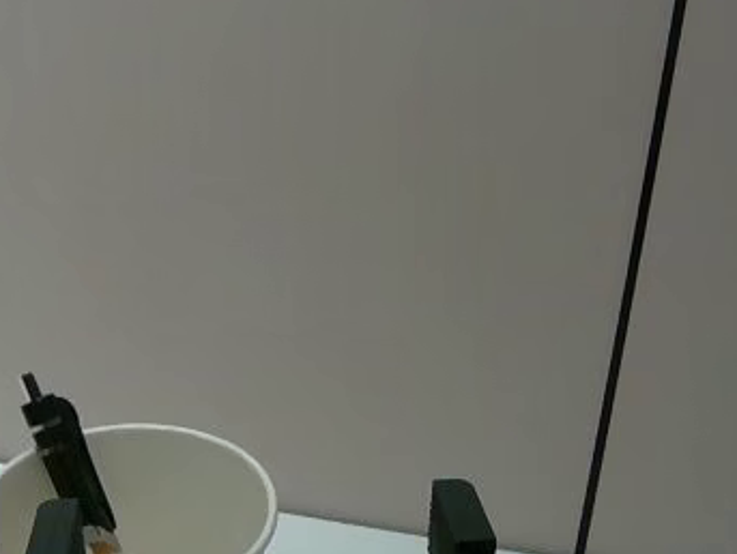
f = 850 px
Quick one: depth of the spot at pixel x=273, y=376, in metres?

0.39 m from the camera.

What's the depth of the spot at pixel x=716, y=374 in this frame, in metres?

Around 0.36 m.

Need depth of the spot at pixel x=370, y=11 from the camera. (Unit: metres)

Roughly 0.33 m from the viewpoint.

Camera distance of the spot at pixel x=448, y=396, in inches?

Close to 15 in.

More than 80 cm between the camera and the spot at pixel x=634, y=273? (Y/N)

N

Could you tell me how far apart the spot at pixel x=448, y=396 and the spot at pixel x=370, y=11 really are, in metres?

That's roughly 0.17 m.

